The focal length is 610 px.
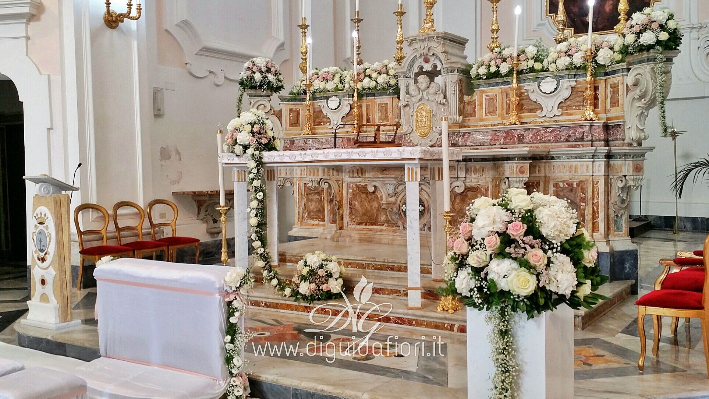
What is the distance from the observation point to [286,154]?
18.5ft

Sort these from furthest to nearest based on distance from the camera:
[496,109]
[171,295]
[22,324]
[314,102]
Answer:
[314,102] → [496,109] → [22,324] → [171,295]

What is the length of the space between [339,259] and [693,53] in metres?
8.17

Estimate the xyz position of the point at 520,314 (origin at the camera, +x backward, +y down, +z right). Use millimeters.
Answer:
(-2964, 559, 802)

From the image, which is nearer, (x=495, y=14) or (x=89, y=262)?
(x=495, y=14)

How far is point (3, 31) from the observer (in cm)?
733

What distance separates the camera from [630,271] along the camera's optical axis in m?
5.96

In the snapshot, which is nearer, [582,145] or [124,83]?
[582,145]

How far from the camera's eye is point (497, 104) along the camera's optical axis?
6536mm

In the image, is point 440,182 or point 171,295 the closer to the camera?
point 171,295

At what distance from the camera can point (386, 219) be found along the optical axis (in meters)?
7.48

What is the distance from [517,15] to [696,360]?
338 cm

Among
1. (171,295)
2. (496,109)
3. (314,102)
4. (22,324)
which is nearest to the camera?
(171,295)

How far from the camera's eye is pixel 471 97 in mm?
6702

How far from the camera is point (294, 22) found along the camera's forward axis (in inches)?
422

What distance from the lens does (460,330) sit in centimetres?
472

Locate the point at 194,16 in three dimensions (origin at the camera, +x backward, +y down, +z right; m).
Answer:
(-8.94, -2.68, -2.35)

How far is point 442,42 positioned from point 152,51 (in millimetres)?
4156

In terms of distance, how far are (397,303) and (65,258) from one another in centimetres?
294

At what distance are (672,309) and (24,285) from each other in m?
7.68

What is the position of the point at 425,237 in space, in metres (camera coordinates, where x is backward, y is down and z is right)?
(-7.13, 0.45, 0.83)

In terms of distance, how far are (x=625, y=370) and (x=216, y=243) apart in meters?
6.57

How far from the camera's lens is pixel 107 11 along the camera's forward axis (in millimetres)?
7525
